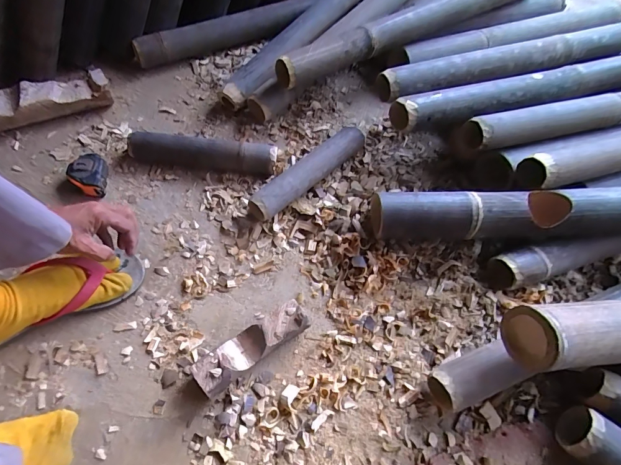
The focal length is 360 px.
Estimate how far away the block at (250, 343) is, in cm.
47.4
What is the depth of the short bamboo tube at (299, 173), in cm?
60.0
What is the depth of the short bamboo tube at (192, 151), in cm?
61.3
